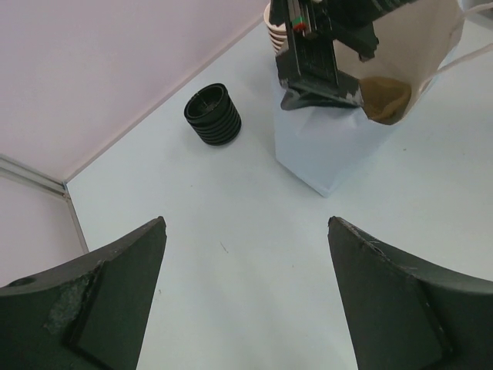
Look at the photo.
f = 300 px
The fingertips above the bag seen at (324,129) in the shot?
no
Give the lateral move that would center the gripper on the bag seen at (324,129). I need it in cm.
right by 8.1 cm
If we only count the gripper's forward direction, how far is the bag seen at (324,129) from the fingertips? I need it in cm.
~16.3 cm
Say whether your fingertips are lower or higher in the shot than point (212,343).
higher
